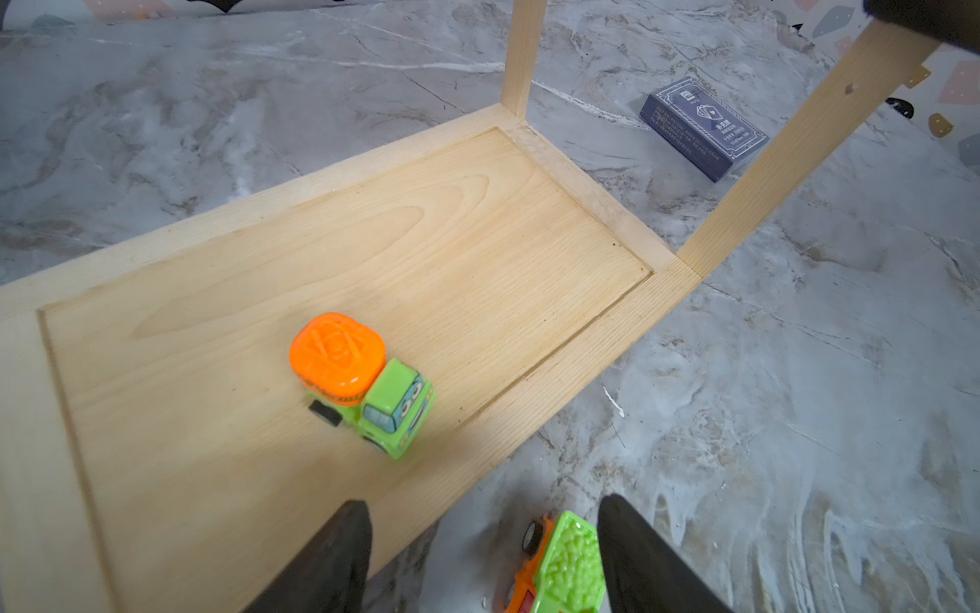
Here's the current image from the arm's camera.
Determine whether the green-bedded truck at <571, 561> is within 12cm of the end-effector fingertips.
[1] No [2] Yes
[2] Yes
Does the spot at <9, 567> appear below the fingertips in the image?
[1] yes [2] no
[1] yes
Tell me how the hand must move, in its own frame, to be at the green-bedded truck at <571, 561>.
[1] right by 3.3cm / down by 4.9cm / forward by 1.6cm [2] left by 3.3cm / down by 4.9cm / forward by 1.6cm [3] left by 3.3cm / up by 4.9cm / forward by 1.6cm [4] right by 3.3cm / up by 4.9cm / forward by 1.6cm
[1] right by 3.3cm / down by 4.9cm / forward by 1.6cm
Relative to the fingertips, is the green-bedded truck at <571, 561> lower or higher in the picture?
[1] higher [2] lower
[2] lower
